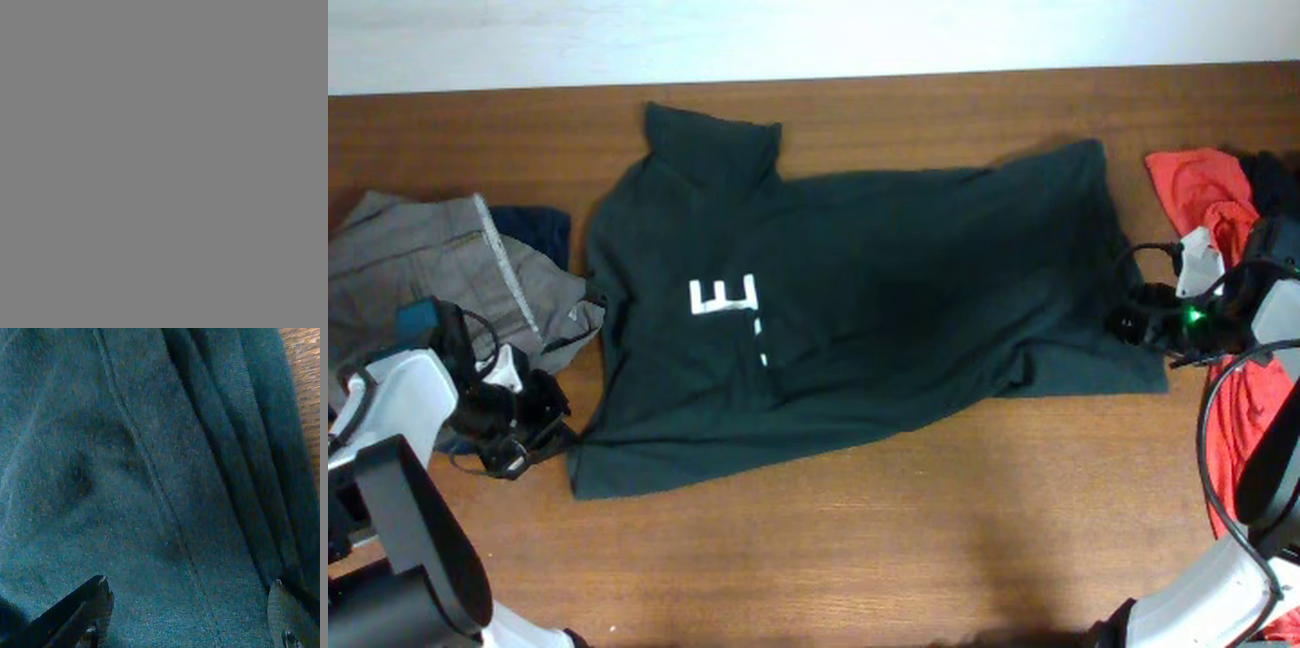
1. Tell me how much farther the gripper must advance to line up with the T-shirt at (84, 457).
Approx. 1.4 inches.
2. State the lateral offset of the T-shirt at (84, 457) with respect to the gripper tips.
Left 1.6 inches.
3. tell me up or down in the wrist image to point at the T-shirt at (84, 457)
Up.
